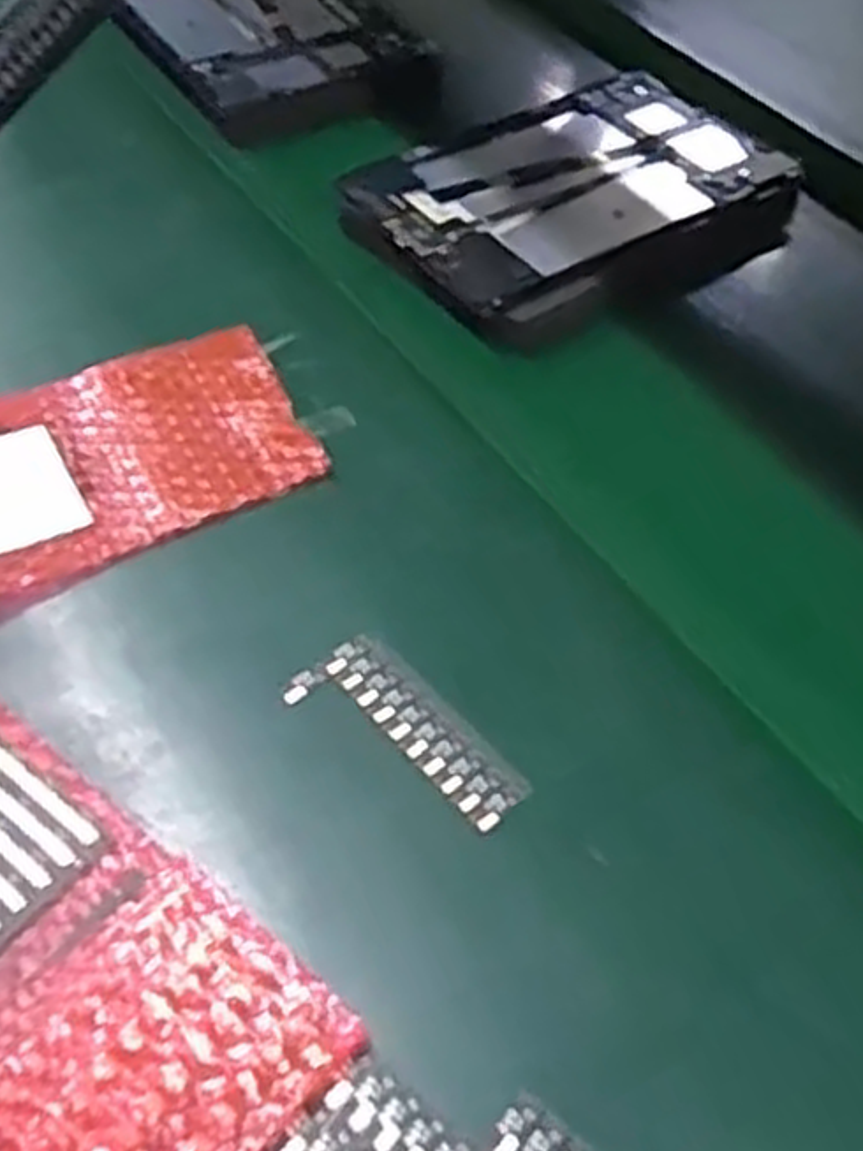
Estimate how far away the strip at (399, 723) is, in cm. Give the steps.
Opposite edges: (318, 663), (524, 800)
True span ≈ 9.4 cm
Span in pixels = √((524 − 318)² + (800 − 663)²) = 247 px
Focal length ≈ 1270 px
Distance from the camera = focal length × true span / span in pixels = 1270 × 9.4 / 247 = 48.3 cm
